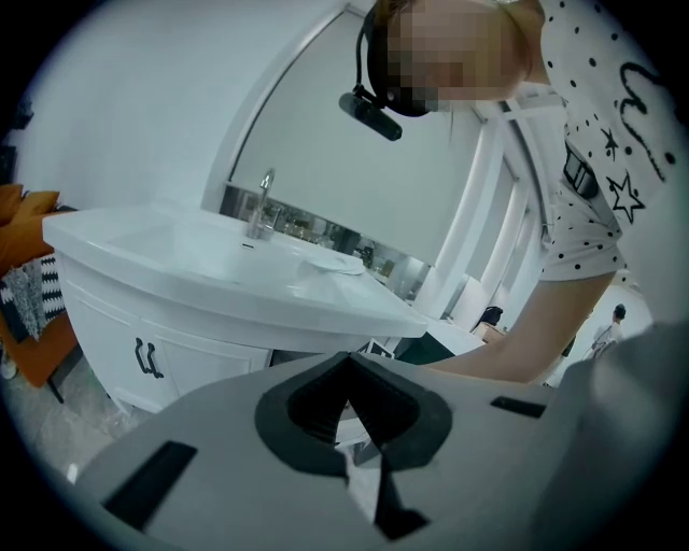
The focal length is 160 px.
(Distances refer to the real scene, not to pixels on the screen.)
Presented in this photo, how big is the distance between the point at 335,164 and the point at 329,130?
0.604 ft

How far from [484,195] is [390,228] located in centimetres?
89.9

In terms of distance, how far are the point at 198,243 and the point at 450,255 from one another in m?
1.511

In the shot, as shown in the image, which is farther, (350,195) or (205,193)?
(350,195)

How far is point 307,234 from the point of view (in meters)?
1.091

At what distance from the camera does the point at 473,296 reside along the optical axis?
1.681m

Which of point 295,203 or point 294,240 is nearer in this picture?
point 294,240

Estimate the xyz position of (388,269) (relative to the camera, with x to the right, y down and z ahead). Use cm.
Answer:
(42.1, -3.4, 161.5)

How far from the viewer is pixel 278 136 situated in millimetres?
612

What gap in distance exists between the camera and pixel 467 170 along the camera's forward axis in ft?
3.392

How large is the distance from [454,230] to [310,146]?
1188 millimetres

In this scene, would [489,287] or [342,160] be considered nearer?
[342,160]

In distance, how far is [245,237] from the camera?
0.536m

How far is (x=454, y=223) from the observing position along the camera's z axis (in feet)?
3.783

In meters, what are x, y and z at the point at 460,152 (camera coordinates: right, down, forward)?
(0.898, -0.957, 0.947)

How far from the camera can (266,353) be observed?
30.0 cm

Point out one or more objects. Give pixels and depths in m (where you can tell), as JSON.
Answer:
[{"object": "cabinet door", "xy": [143, 359]}, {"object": "white sink", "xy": [215, 292], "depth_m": 0.196}, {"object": "chrome tap", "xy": [261, 202], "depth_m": 0.517}]

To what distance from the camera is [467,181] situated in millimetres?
1071
